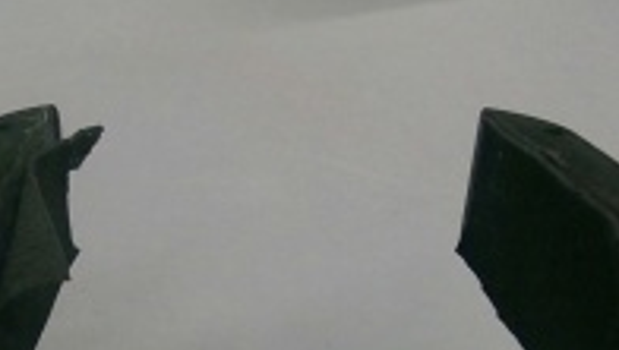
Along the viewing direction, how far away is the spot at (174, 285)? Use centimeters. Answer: 15.7
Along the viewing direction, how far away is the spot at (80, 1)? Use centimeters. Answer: 24.3
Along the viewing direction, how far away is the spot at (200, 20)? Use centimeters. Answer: 24.8
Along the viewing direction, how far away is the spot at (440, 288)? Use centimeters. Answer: 17.4
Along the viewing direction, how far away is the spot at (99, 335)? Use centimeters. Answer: 14.3
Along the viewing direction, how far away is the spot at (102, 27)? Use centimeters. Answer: 23.4
